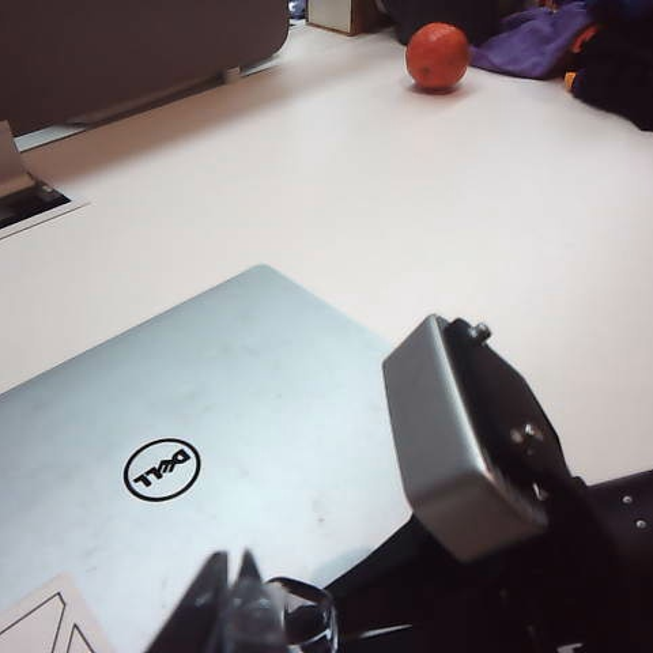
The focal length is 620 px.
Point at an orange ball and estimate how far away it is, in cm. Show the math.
Position in the image: (438, 55)
Edges: (406, 58), (468, 58)
Span in pixels = 468 − 406 = 62 px
Actual span ≈ 7.5 cm
Distance = focal length × actual span / span in pixels = 620 × 7.5 / 62 = 75.0 cm
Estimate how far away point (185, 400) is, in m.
0.363
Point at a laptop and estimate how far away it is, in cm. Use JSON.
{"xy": [185, 410], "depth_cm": 35.8}
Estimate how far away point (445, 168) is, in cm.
62.5
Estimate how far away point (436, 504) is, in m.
0.156
